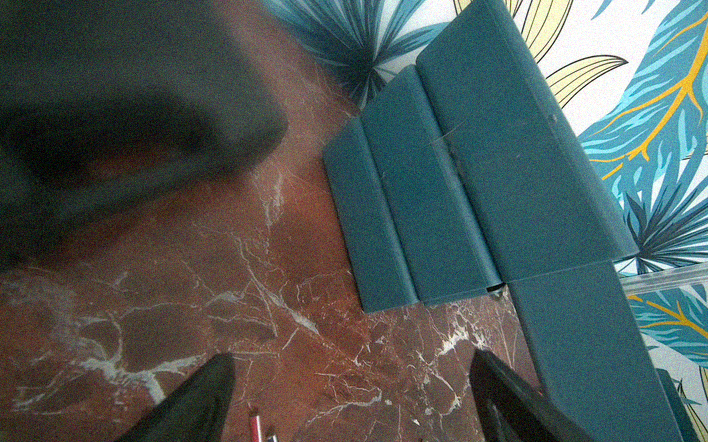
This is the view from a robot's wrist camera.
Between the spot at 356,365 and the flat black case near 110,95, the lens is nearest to the flat black case near 110,95.
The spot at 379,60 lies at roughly 43.3 cm from the camera.
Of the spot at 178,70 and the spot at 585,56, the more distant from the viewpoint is the spot at 585,56.
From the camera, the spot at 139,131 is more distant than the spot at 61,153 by 2.6 cm.
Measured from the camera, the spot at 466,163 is 20.5 cm away.
